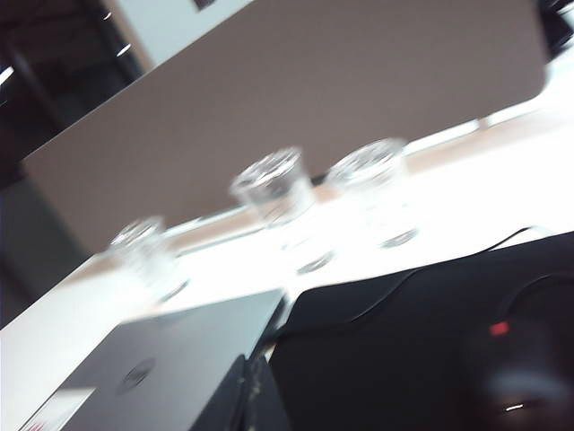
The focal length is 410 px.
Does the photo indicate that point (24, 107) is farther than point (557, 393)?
Yes

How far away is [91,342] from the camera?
690 millimetres

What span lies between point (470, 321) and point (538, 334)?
0.06 m

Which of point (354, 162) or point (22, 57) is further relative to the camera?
point (22, 57)

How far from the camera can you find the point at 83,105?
358.6 cm

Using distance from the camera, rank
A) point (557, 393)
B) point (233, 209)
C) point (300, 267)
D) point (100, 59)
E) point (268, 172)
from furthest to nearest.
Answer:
point (100, 59) > point (233, 209) > point (300, 267) > point (268, 172) > point (557, 393)

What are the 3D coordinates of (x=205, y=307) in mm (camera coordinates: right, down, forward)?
(-115, 124, 544)

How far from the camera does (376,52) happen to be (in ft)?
2.09

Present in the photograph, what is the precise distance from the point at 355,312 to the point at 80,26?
411.9 centimetres

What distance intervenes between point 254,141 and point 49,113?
10.920ft

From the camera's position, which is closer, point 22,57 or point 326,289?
point 326,289

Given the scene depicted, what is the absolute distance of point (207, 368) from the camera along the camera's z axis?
1.377ft

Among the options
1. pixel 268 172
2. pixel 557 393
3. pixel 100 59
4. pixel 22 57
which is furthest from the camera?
pixel 100 59

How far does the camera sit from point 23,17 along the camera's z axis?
10.721ft

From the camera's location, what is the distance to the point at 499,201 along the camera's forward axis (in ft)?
1.50

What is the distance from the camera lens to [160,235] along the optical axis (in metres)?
0.66

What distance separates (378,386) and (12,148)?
3.67 metres

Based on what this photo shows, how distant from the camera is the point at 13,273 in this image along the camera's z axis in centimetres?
299.3

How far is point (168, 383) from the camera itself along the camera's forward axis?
1.412 feet

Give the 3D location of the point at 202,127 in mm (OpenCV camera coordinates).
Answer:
(-183, -175, 829)

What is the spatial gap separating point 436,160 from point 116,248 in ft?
1.70

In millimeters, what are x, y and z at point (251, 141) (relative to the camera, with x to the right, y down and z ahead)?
(-80, -144, 807)

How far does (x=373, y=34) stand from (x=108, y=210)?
31.36 inches
